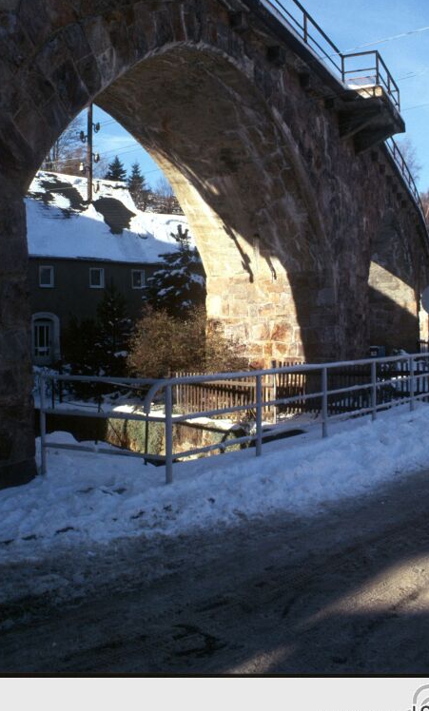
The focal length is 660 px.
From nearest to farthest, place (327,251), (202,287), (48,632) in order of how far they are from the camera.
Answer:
(48,632)
(327,251)
(202,287)

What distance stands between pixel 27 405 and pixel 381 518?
350cm

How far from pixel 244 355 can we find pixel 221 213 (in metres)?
3.79

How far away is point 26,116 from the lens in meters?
6.60

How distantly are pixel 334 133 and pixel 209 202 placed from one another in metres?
3.59

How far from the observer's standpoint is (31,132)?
6671 millimetres

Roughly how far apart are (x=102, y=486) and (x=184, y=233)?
83.2ft

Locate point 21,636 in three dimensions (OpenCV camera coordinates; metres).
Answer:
(-1.02, 1.49, 3.61)

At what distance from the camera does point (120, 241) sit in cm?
3293

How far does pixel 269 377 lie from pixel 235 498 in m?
9.79

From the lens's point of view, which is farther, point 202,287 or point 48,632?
point 202,287

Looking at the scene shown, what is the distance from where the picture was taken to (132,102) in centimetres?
1281

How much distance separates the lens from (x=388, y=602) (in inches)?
154

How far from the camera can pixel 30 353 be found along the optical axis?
674 centimetres

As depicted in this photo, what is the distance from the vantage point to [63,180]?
35.4 m

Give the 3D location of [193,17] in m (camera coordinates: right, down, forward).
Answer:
(-0.32, -5.19, 10.01)

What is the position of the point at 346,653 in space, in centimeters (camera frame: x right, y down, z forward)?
(64, 145, 327)

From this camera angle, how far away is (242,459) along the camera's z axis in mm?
7386

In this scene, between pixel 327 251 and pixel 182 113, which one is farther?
pixel 327 251

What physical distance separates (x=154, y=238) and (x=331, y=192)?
64.4ft

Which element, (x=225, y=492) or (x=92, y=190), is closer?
(x=225, y=492)

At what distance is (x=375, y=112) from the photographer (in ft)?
52.7

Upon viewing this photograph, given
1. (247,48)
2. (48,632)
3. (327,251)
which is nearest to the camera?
(48,632)
